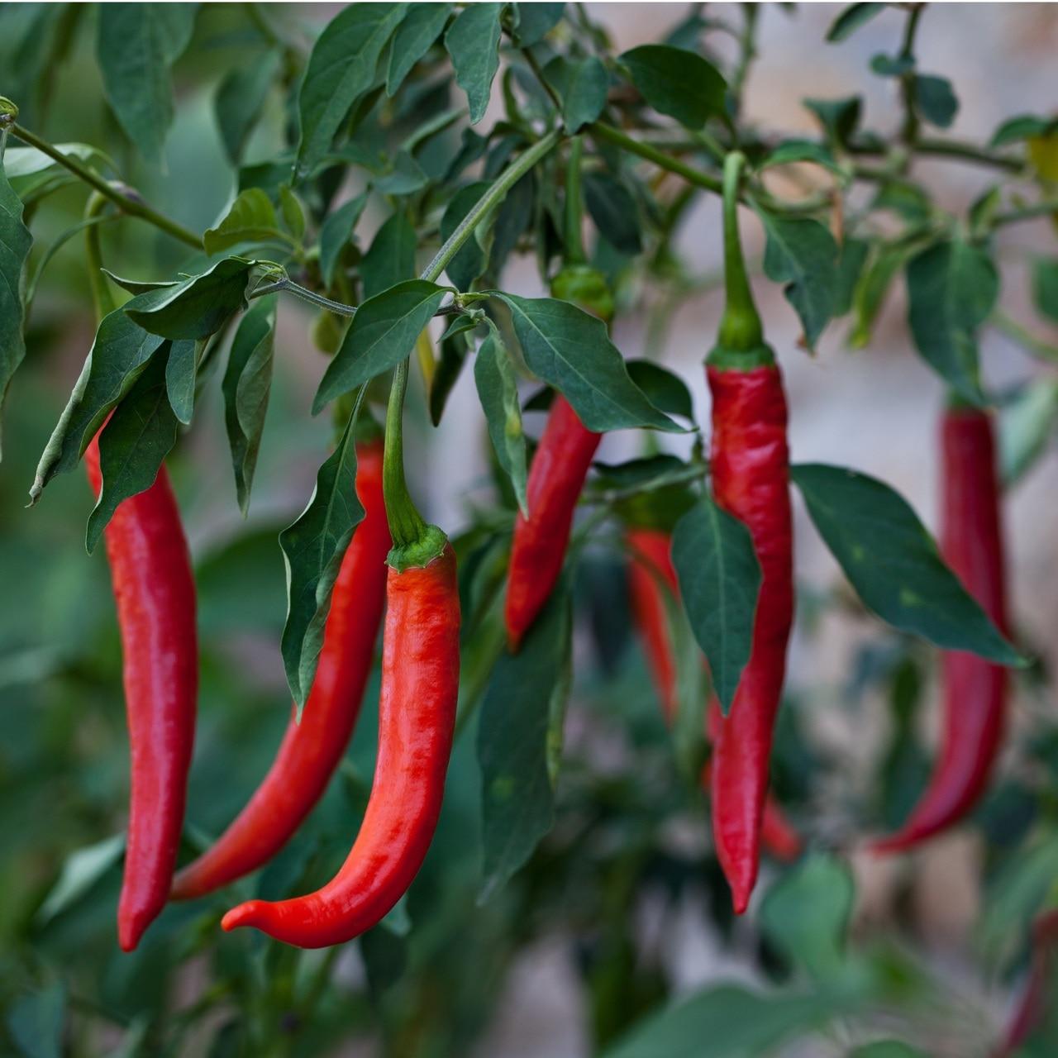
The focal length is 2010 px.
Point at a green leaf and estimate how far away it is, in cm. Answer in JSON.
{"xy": [518, 745], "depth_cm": 38.9}
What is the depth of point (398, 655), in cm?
33.2
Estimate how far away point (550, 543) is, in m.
0.382
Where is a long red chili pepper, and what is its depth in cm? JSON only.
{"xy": [769, 533], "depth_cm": 38.3}
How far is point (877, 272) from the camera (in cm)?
46.8
